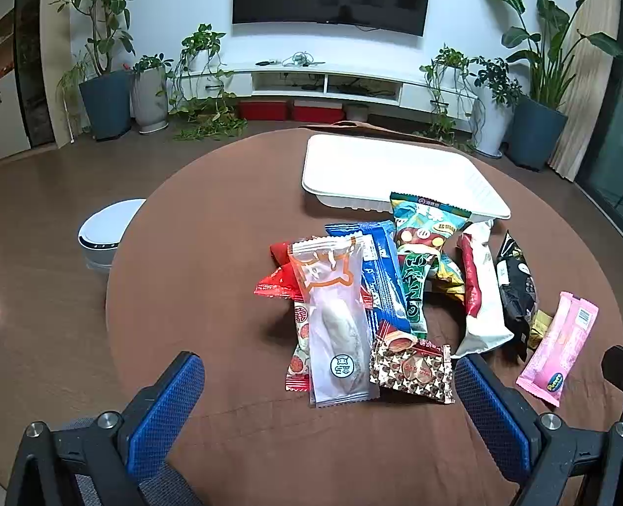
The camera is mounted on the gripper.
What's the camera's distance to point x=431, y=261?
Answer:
around 0.291 meters
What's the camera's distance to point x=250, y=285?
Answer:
around 0.329 meters
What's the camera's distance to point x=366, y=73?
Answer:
around 2.056 meters
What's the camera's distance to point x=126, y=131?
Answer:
around 2.392 meters
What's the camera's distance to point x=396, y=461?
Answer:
around 0.193 meters
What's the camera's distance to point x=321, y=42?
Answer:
around 2.068 meters
